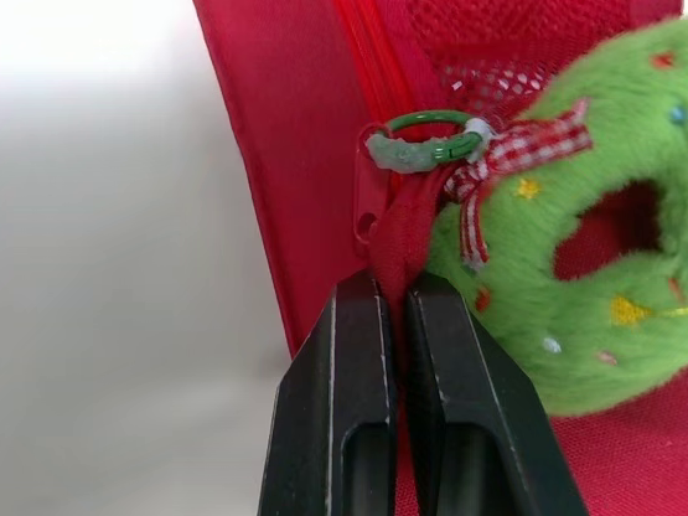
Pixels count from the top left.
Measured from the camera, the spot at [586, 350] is 83 millimetres away.
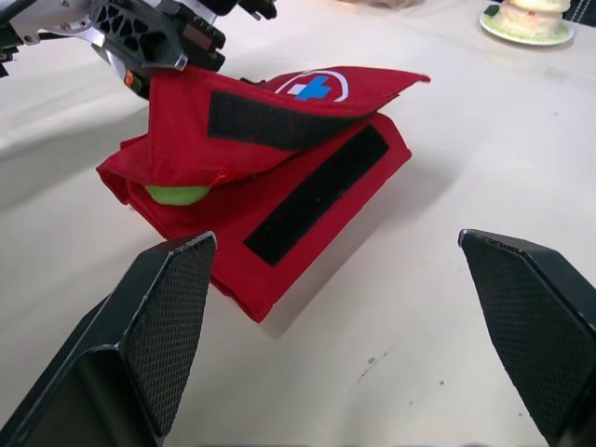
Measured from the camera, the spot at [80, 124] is 349 millimetres away.
